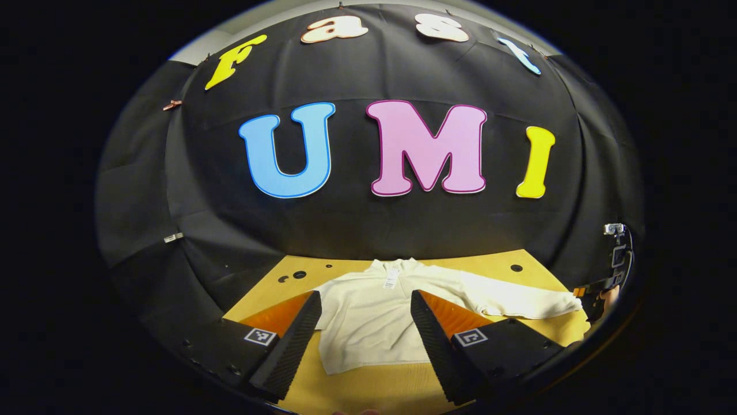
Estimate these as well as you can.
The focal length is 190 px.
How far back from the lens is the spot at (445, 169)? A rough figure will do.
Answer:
0.48 m
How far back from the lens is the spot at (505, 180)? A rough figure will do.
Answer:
0.46 m
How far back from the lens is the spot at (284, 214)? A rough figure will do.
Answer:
0.61 m
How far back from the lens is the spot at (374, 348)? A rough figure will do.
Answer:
0.31 m
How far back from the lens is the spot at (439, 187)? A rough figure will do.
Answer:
0.51 m
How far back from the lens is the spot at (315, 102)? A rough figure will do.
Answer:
0.43 m
